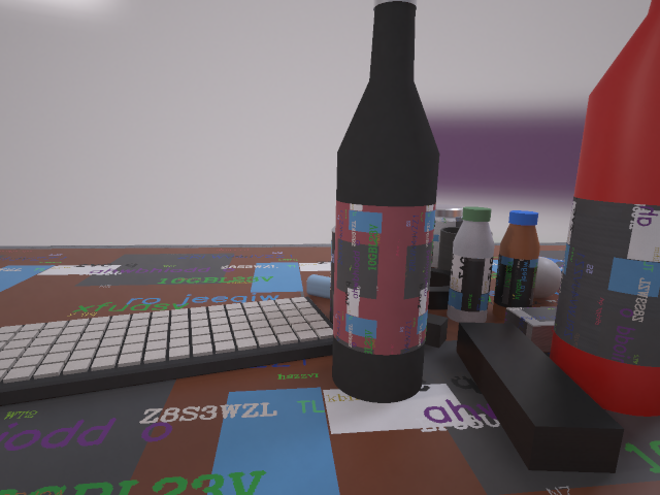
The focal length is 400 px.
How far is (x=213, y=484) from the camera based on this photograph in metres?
0.228

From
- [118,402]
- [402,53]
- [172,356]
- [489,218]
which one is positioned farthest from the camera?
[489,218]

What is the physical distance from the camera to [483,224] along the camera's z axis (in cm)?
44.1

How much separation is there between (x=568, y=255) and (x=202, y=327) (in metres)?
0.333

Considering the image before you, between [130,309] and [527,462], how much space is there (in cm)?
43.2

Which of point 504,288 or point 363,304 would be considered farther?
point 504,288

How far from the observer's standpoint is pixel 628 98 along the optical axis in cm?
26.9

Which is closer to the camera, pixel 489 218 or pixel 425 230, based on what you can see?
pixel 425 230

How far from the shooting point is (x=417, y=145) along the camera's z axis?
27.0 cm

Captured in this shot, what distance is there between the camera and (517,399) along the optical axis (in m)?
0.262

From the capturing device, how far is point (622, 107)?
0.895ft

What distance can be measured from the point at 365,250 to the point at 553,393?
0.519ft

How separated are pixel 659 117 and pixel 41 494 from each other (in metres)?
0.430

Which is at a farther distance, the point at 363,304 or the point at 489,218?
the point at 489,218

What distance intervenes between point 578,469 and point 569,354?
0.102 m

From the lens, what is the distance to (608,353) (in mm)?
297

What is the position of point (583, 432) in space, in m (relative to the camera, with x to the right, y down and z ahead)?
(0.149, 0.109, 0.236)

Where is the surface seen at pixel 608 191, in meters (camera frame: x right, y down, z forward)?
(0.198, -0.040, 0.285)

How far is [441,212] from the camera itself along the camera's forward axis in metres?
0.656

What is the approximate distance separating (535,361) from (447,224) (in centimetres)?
36.7

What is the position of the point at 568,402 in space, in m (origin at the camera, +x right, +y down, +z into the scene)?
(0.154, 0.100, 0.260)

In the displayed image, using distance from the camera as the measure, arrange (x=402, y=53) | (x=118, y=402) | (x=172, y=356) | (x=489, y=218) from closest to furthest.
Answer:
(x=402, y=53)
(x=118, y=402)
(x=172, y=356)
(x=489, y=218)

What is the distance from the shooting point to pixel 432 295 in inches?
19.51
